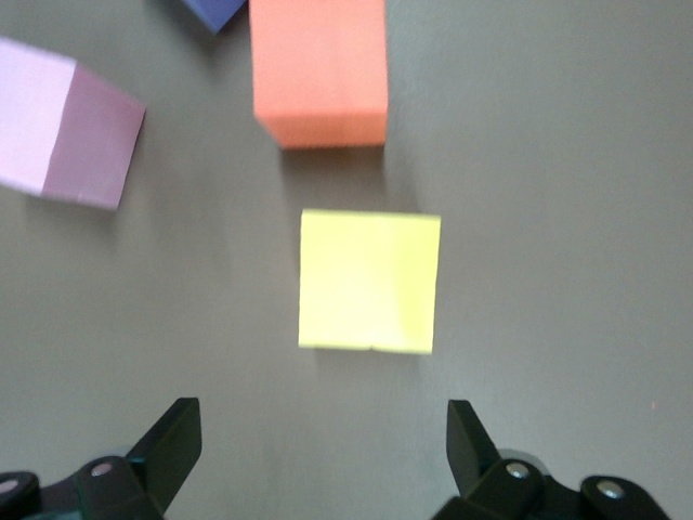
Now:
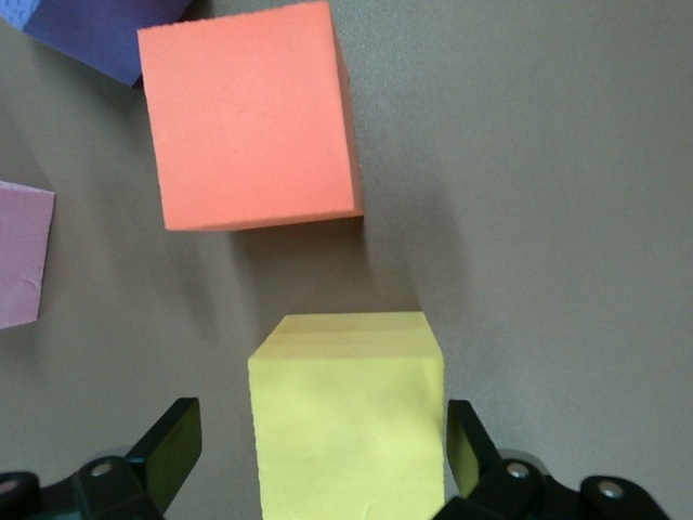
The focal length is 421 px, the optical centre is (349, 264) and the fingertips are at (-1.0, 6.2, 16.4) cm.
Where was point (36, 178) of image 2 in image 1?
[132, 95]
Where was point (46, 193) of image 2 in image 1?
[139, 104]
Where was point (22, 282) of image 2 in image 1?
[116, 169]
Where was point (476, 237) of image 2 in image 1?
[468, 168]
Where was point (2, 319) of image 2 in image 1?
[100, 193]
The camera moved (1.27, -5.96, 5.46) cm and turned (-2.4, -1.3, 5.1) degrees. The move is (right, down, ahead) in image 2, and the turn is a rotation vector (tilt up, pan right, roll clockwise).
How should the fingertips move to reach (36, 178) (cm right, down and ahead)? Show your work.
In image 1: (132, 95)
Lens distortion: small
With the camera's turn undone = (132, 95) rotated by (2.4, 1.3, -5.1) degrees = (125, 96)
Shift in x = 125 − 36 = 89 px
Pixels from centre = 125 − 349 = -224 px
Depth = (focal length × move right − pixels from centre × move ahead) ÷ shift = (421 × 1.27 − (-224) × 5.46) ÷ 89 = (534.67 − (-1223.04)) ÷ 89 = 1757.71 ÷ 89 = 19.7 cm
Right of the camera ≈ -14.8 cm
Down from the camera ≈ -4.1 cm
Offset = (right, down, depth) − fingertips = (-14.8, -4.1, 19.7) − (-1.0, 6.2, 16.4) = (-13.8, -10.3, 3.3) cm
Between the fingers? no
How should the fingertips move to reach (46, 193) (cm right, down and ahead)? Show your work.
In image 1: (139, 104)
Lens distortion: small
With the camera's turn undone = (139, 104) rotated by (2.4, 1.3, -5.1) degrees = (133, 105)
Shift in y = 105 − 193 = -88 px
Pixels from centre = 105 − 264 = -159 px
Depth = (focal length × move down − pixels from centre × move ahead) ÷ shift = (421 × (-5.96) − (-159) × 5.46) ÷ (-88) = (-2509.16 − (-868.14)) ÷ (-88) = -1641.02 ÷ (-88) = 18.6 cm
Right of the camera ≈ -13.6 cm
Down from the camera ≈ -3.2 cm
Offset = (right, down, depth) − fingertips = (-13.6, -3.2, 18.6) − (-1.0, 6.2, 16.4) = (-12.6, -9.4, 2.2) cm
Between the fingers? no
